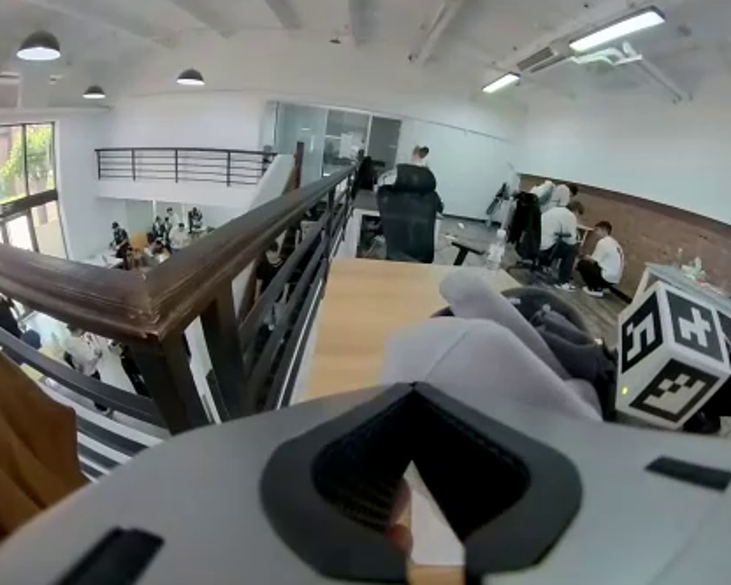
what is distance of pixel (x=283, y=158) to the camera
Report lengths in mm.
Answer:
Roughly 4675 mm.
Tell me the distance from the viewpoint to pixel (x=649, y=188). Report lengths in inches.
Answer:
Roughly 78.2 in.
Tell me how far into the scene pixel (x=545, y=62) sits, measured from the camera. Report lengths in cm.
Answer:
Roughly 201.9 cm.
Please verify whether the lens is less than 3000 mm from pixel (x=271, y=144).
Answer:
No.
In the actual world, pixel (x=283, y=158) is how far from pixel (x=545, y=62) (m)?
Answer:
Roughly 4.596 m.
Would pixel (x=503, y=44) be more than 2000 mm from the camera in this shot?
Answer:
Yes.
